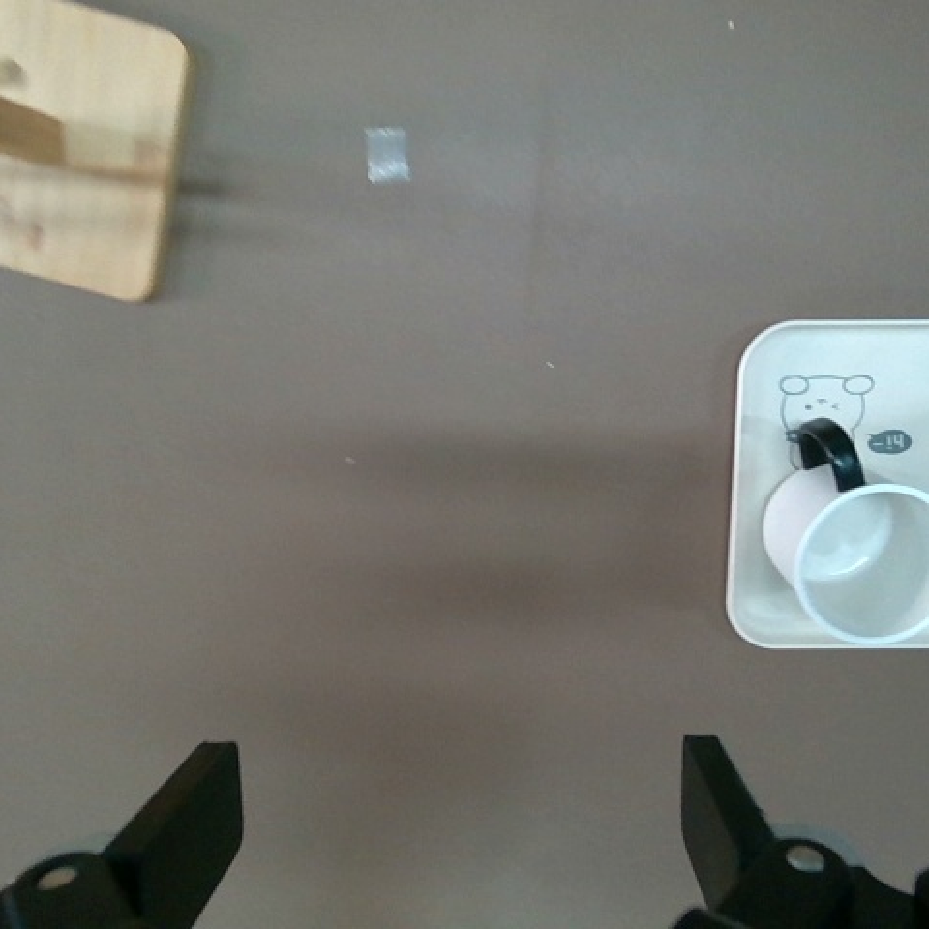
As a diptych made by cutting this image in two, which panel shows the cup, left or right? Right.
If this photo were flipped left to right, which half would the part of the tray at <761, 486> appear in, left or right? Left.
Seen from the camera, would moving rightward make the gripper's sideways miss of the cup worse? No.
